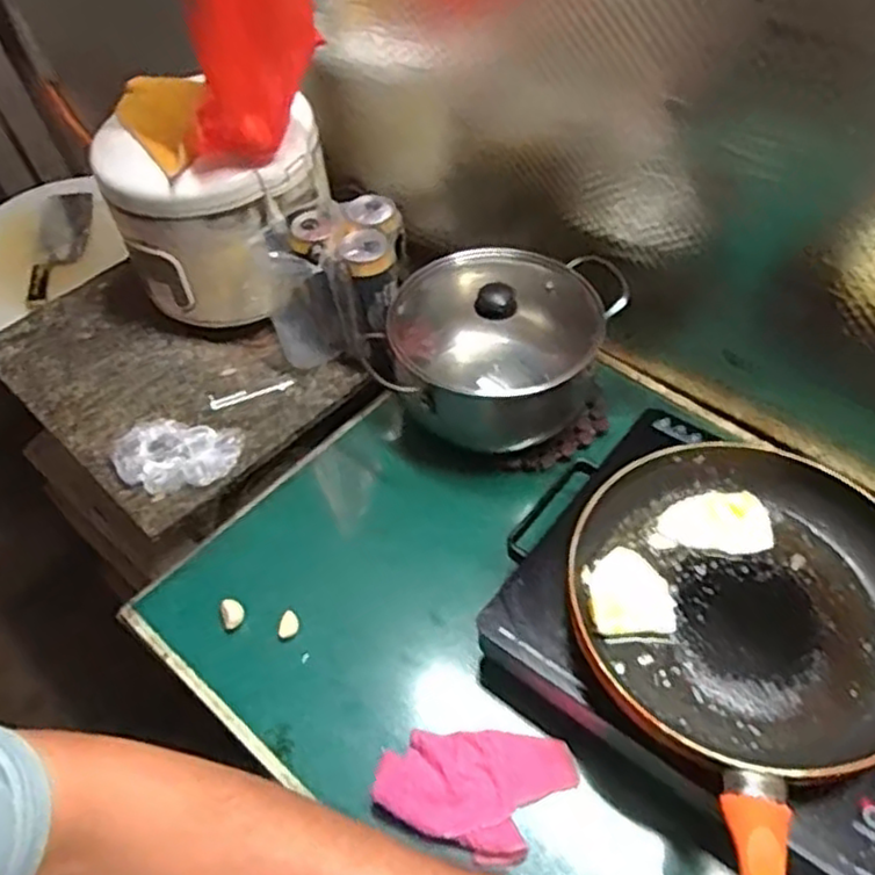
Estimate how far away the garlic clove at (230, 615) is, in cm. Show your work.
Edge pixels: (230, 598), (230, 632)
Actual size ≈ 3.2 cm
Size in the image = 632 − 598 = 34 px
Focal length ≈ 780 px
Distance = focal length × actual size / size in the image = 780 × 3.2 / 34 = 73.4 cm
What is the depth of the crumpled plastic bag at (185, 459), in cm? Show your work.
Edge pixels: (113, 468), (244, 434)
Actual size ≈ 15.3 cm
Size in the image = √((244 − 113)² + (468 − 434)²) = 135 px
Distance = focal length × actual size / size in the image = 780 × 15.3 / 135 = 88.4 cm
